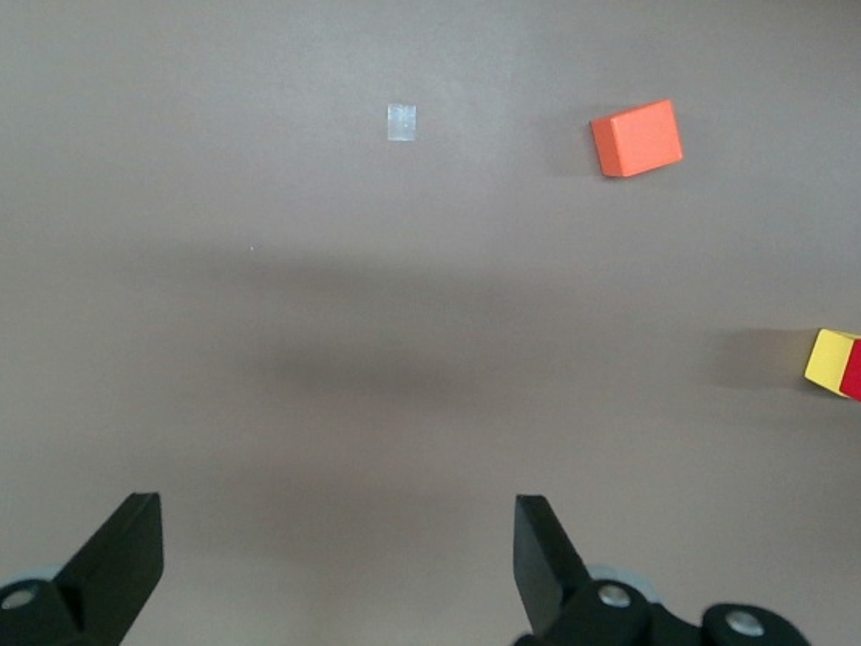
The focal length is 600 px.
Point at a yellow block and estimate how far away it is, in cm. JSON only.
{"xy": [830, 351], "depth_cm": 52.7}
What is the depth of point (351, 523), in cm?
58.8
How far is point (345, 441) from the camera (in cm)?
57.2
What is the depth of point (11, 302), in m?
0.550
